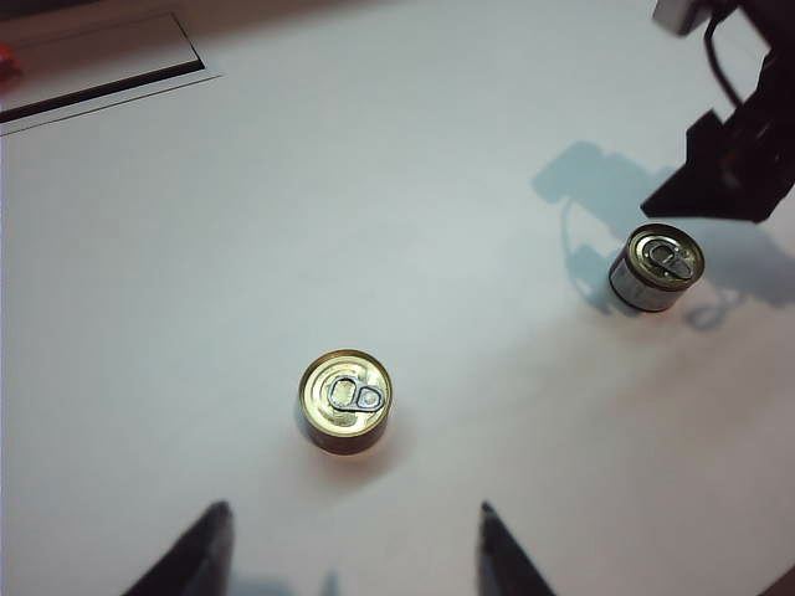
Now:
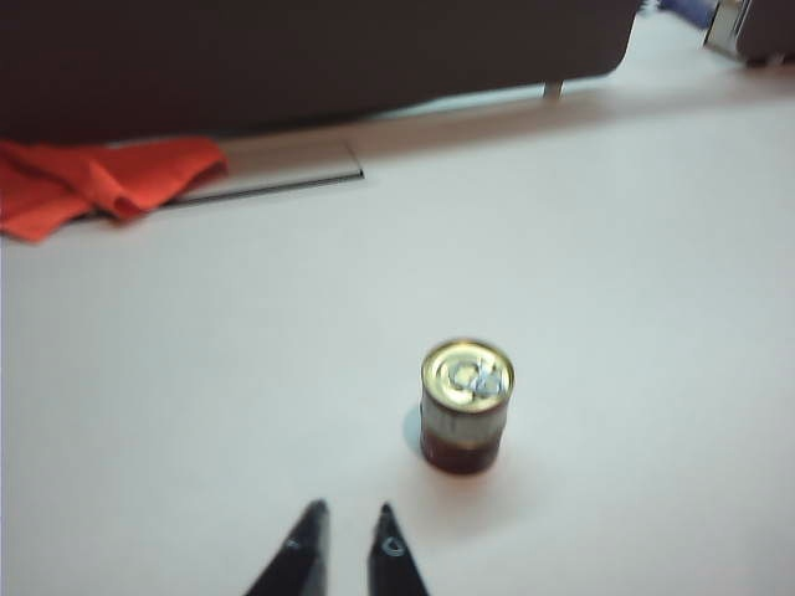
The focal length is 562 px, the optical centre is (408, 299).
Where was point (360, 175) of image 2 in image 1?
[199, 64]
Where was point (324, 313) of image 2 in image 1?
[176, 277]
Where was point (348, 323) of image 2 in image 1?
[207, 288]
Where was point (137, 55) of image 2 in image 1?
out of view
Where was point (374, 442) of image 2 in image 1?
[253, 440]
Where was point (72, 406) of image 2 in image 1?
out of view
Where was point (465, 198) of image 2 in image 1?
[334, 94]
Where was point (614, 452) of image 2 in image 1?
[504, 413]
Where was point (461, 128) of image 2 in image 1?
out of view
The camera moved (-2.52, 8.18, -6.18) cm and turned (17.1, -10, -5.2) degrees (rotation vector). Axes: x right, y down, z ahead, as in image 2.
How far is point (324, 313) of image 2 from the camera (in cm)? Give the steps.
Match in image 1: (176, 277)
Lens distortion: small
Corrected for the turn = (176, 277) rotated by (-17.1, 10, 5.2) degrees = (275, 428)
Disparity in y = 428 − 313 = 115 px
Pixels from centre = 428 − 299 = 129 px
Depth = (focal length × move down − pixels from centre × move ahead) ÷ disparity = (562 × 8.18 − 129 × (-6.18)) ÷ 115 = (4597.16 − (-797.22)) ÷ 115 = 5394.38 ÷ 115 = 46.9 cm
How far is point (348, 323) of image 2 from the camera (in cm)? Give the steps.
Match in image 1: (207, 288)
Lens distortion: small
Corrected for the turn = (207, 288) rotated by (-17.1, 10, 5.2) degrees = (302, 443)
Disparity in y = 443 − 323 = 120 px
Pixels from centre = 443 − 299 = 144 px
Depth = (focal length × move down − pixels from centre × move ahead) ÷ disparity = (562 × 8.18 − 144 × (-6.18)) ÷ 120 = (4597.16 − (-889.92)) ÷ 120 = 5487.08 ÷ 120 = 45.7 cm
